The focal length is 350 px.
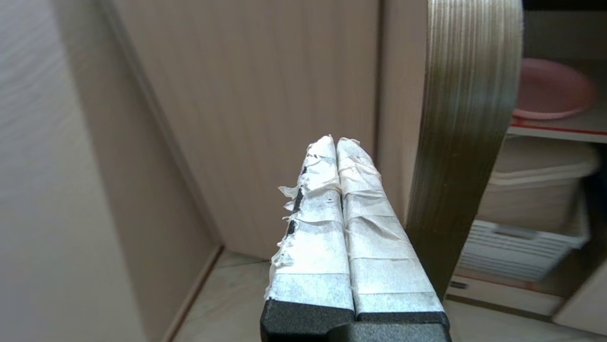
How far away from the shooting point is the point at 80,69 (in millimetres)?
553

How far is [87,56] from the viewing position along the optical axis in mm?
563

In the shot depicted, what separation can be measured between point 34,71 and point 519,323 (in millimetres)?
1096

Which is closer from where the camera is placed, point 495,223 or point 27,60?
point 27,60

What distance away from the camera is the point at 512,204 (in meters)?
0.719

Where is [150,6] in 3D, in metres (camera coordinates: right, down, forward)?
(-0.215, -0.231, 0.488)

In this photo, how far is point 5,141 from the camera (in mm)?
469

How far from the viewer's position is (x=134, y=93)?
65.7 centimetres

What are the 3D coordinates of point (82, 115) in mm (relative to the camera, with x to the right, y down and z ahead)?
(-361, -91, 568)

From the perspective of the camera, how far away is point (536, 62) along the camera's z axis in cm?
71.5

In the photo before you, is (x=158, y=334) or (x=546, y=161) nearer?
(x=546, y=161)

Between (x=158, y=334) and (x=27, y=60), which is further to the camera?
(x=158, y=334)

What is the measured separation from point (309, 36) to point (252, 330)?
29.52 inches

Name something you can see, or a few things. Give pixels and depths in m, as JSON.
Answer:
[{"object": "dish", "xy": [551, 90], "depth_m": 0.648}]

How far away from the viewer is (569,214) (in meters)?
0.722

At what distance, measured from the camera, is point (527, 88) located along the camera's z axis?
2.190 ft

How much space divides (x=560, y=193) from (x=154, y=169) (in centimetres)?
83.0

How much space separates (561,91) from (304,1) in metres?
0.530
